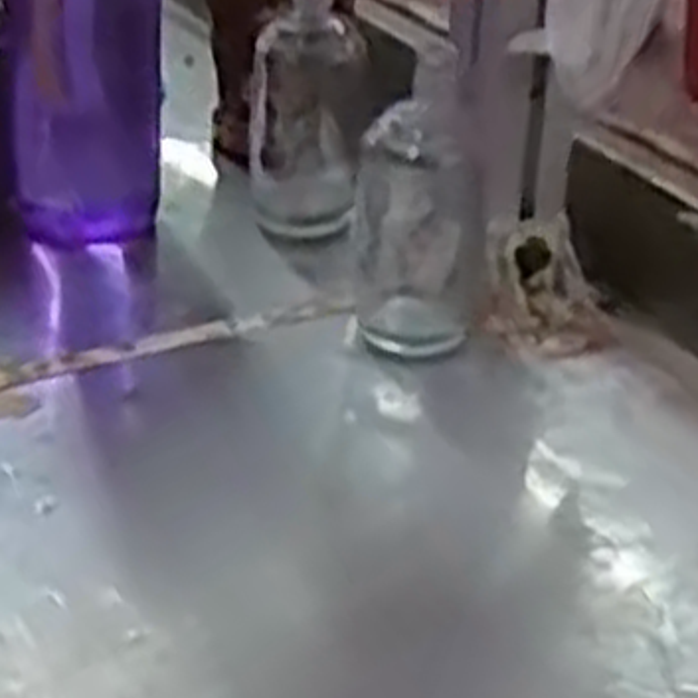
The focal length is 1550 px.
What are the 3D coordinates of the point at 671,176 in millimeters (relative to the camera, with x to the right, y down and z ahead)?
(140, -74, 713)

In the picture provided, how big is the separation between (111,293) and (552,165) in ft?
0.667

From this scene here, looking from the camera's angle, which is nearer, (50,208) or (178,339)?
(178,339)

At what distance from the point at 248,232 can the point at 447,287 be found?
13.4 cm

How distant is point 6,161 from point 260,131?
126 mm

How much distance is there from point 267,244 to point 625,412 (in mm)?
202

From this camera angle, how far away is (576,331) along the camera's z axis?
673 millimetres

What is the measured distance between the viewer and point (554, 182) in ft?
2.197

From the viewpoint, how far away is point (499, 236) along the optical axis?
65.4cm

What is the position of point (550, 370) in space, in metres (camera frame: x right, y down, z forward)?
(0.082, 0.010, 0.654)

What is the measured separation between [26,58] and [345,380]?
20.0cm

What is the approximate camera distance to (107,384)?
629 mm

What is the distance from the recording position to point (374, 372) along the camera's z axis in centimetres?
66.1

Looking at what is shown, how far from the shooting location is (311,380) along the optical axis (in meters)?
0.659

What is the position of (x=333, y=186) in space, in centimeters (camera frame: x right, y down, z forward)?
(-0.8, -7.7, 76.1)

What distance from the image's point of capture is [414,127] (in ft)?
2.100

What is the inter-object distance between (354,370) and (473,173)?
0.095 m

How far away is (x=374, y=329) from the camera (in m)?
0.667

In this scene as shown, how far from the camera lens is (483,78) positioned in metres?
0.644
